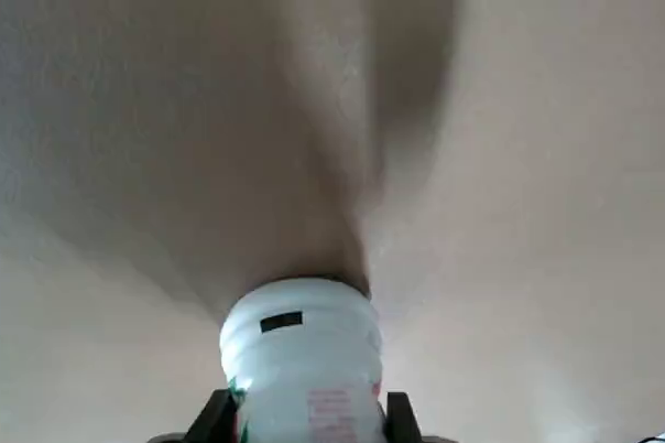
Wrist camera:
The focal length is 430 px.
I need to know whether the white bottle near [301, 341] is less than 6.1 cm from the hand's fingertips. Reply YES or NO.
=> YES.
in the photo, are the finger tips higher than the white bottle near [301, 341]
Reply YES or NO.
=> NO.
